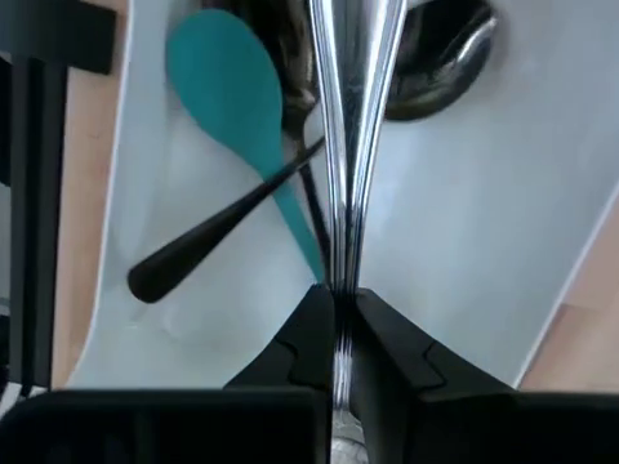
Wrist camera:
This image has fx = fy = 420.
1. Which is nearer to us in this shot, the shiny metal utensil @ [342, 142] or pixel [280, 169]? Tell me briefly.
That would be the shiny metal utensil @ [342, 142].
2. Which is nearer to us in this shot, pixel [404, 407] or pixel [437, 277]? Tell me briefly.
That would be pixel [404, 407].
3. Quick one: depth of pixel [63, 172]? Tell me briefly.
About 0.180 meters.
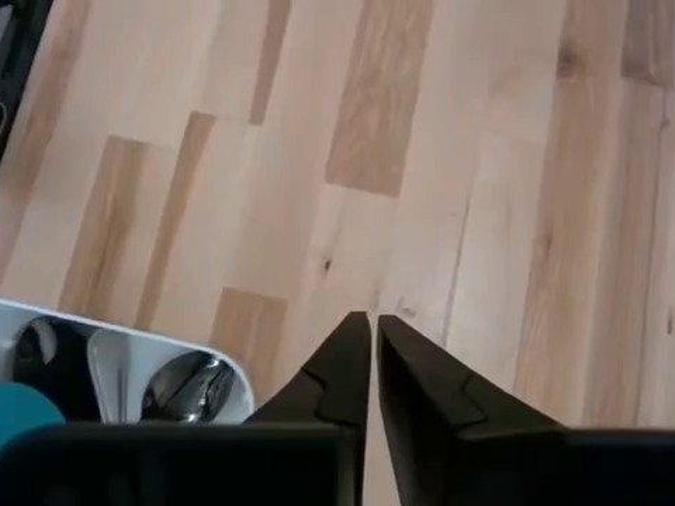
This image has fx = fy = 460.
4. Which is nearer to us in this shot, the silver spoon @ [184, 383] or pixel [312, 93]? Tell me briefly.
That would be the silver spoon @ [184, 383].
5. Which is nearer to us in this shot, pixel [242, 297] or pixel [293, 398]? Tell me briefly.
That would be pixel [293, 398].
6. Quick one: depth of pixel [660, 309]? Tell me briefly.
About 0.283 meters.
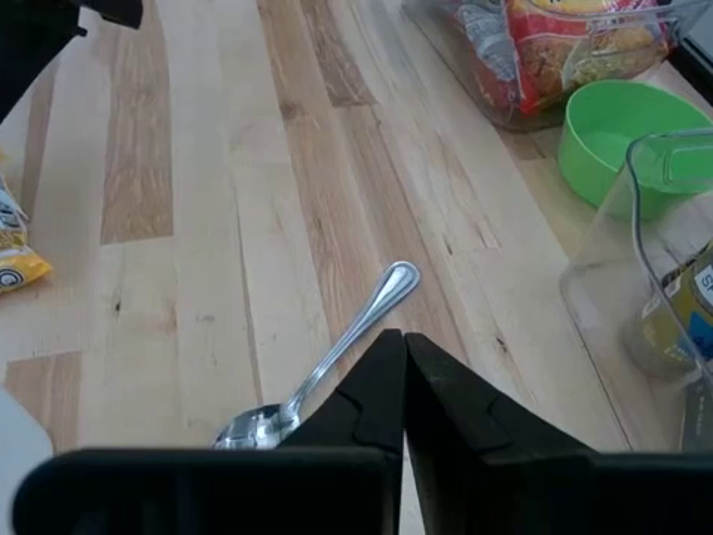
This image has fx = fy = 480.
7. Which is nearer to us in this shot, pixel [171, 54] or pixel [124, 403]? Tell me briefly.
That would be pixel [124, 403].
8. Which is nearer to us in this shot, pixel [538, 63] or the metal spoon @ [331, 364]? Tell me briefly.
That would be the metal spoon @ [331, 364].
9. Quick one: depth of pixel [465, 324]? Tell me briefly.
About 0.301 meters.
